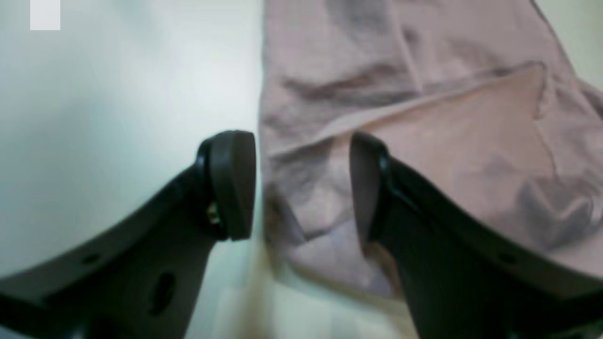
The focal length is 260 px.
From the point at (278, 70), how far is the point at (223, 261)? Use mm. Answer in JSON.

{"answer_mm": 118}

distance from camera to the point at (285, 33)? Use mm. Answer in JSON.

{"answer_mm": 169}

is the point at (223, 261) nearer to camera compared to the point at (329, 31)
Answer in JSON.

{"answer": true}

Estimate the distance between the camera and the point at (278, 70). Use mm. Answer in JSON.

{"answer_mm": 160}

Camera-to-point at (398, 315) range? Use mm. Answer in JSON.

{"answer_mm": 155}

